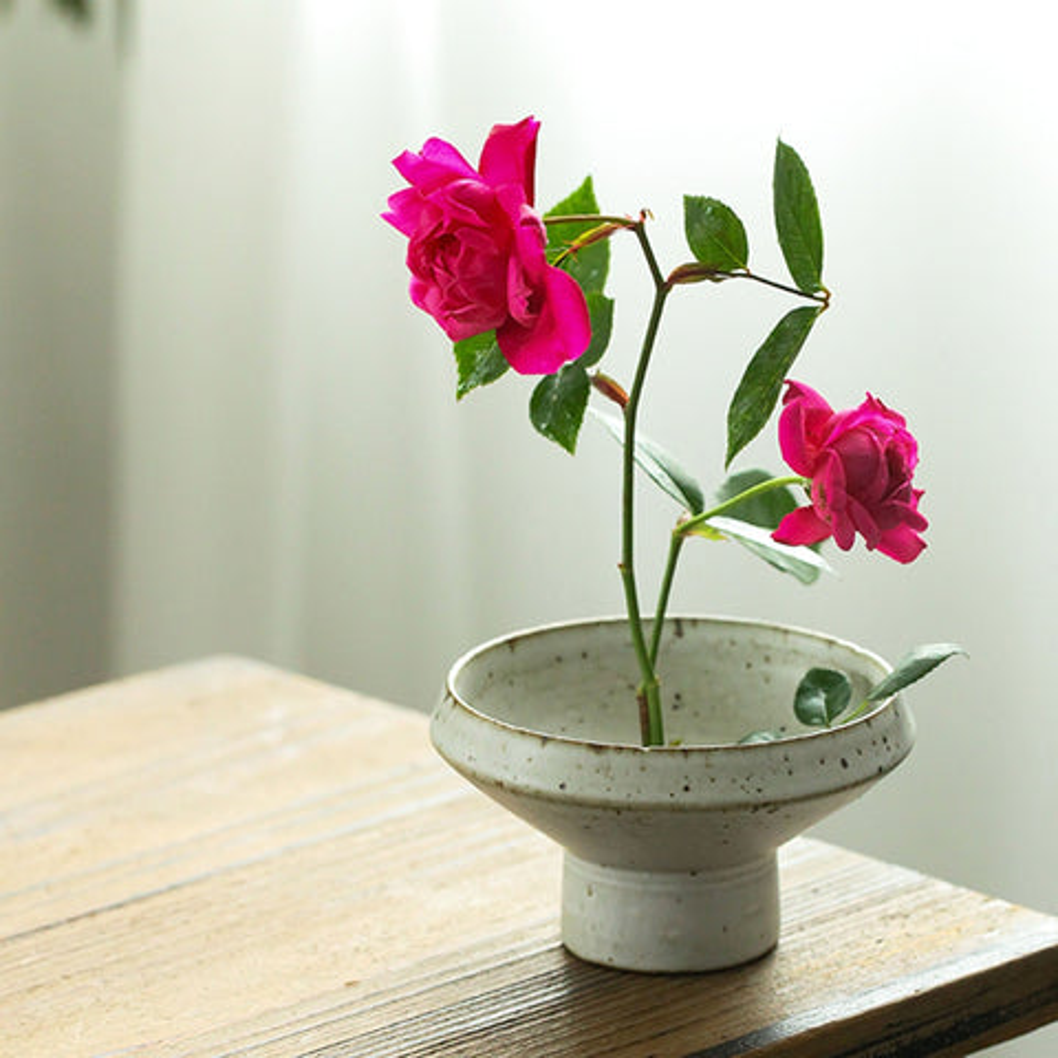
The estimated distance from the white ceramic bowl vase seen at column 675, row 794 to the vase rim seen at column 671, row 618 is 16.3 cm.
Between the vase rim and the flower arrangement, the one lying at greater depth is the vase rim.
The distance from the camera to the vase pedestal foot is 103.4 cm.
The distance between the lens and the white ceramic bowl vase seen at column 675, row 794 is 97.0 cm.
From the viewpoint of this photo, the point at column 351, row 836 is 121.0 cm away.
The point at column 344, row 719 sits 137.7 cm from the camera.
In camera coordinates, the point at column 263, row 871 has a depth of 116.8 cm.
